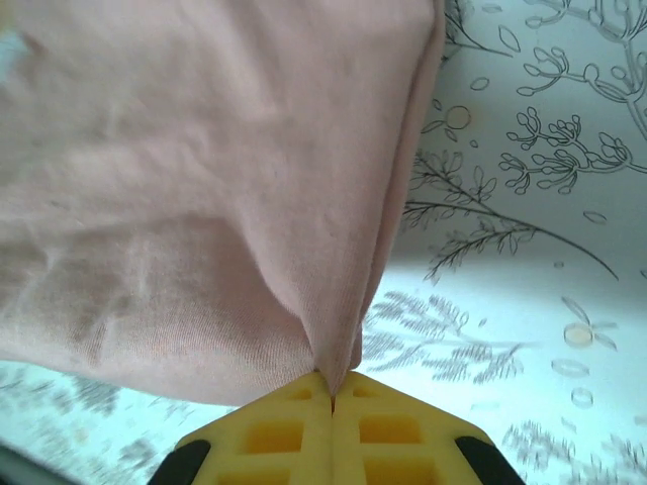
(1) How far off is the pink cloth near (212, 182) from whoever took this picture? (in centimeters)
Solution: Around 16.2 cm.
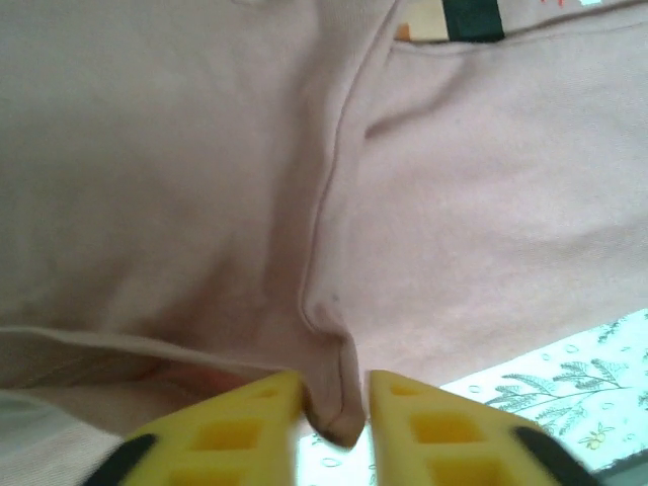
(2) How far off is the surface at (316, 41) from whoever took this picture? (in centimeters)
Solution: Around 12.4 cm.
